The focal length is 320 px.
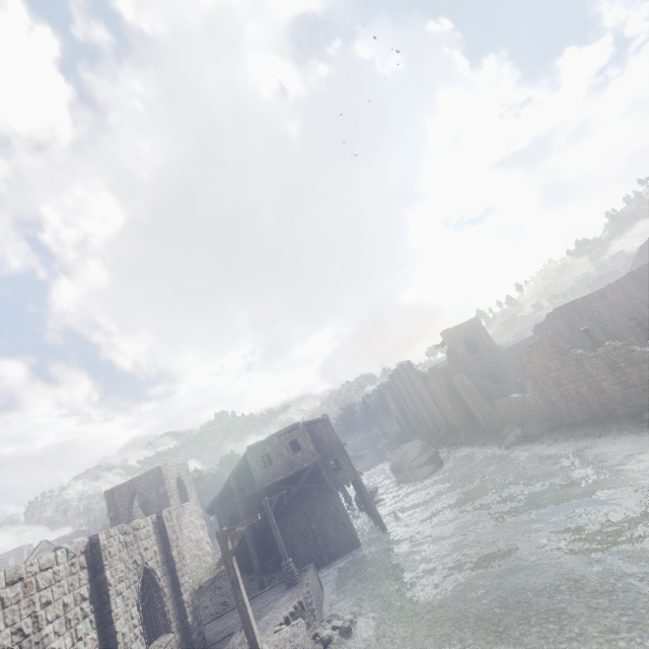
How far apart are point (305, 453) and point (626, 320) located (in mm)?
35174

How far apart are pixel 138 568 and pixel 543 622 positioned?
15.8 meters

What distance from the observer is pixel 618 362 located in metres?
21.3

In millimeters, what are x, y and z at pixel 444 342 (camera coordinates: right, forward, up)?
(17752, 47938, -2622)

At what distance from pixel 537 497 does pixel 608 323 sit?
2335cm

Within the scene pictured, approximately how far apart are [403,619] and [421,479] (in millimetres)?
26051

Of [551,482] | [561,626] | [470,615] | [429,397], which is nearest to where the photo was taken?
[561,626]

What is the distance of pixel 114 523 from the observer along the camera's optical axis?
31.6m

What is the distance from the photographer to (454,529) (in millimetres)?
20781

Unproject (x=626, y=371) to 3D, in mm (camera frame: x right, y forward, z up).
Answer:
(19582, 21062, -3061)

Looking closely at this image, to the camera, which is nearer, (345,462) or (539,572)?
(539,572)

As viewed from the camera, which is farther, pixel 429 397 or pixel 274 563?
pixel 429 397

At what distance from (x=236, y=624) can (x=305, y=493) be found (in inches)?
373

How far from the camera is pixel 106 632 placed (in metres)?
11.3

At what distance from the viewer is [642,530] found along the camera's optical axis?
41.5 feet

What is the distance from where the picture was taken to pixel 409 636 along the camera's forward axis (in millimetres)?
12766

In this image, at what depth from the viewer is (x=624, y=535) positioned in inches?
504

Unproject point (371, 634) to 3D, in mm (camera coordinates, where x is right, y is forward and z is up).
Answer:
(2015, 13867, -13239)

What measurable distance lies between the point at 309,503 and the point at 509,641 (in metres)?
16.8

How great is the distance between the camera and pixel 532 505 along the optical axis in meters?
19.1

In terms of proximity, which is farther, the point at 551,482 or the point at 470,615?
the point at 551,482

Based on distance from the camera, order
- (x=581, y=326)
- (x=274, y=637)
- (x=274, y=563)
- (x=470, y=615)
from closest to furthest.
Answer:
(x=470, y=615), (x=274, y=637), (x=274, y=563), (x=581, y=326)

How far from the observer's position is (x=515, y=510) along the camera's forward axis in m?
19.5
